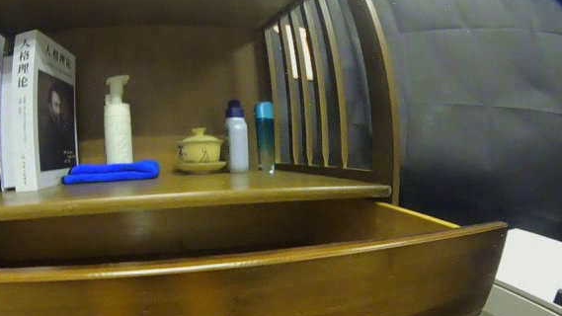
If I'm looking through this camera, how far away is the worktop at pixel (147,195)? Approx. 0.259 metres
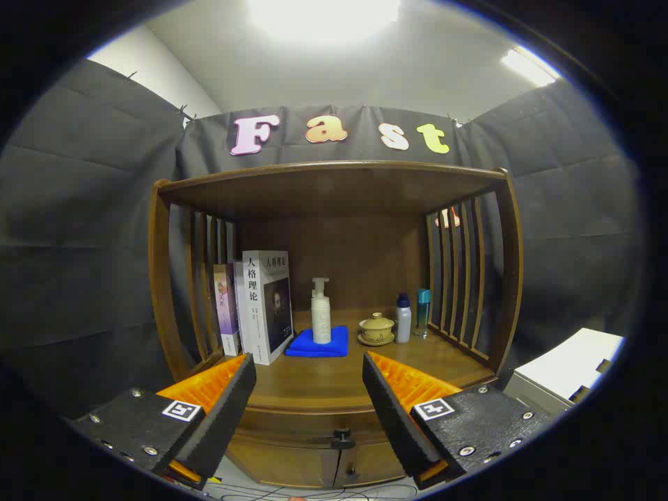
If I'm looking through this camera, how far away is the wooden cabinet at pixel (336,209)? Approx. 0.516 metres
